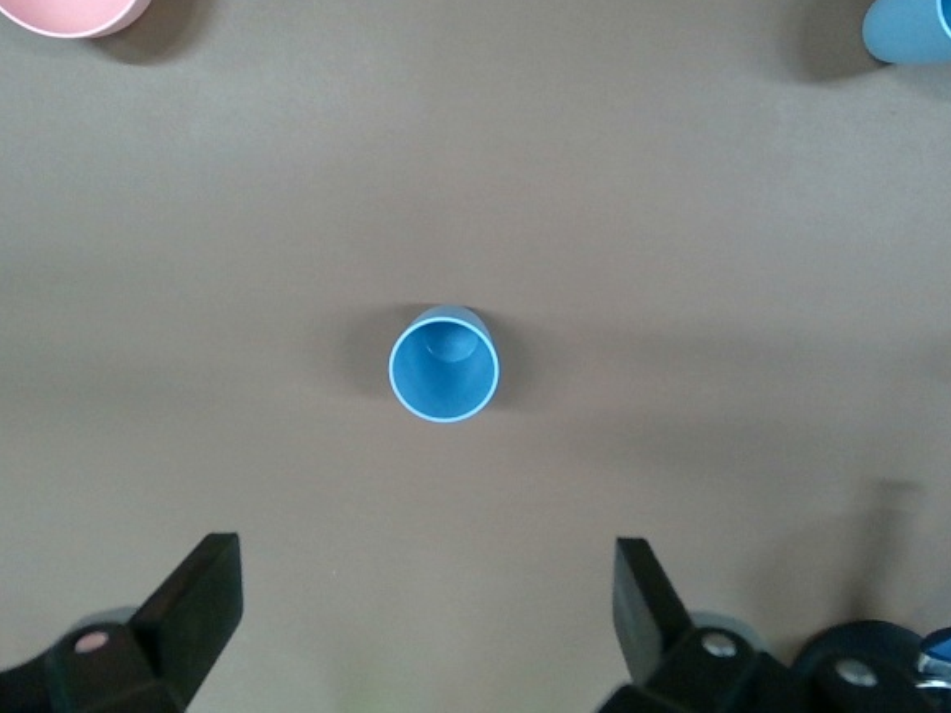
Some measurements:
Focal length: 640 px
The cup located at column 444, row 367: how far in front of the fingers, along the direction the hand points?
37.8 centimetres.
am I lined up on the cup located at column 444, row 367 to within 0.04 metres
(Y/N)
Y.
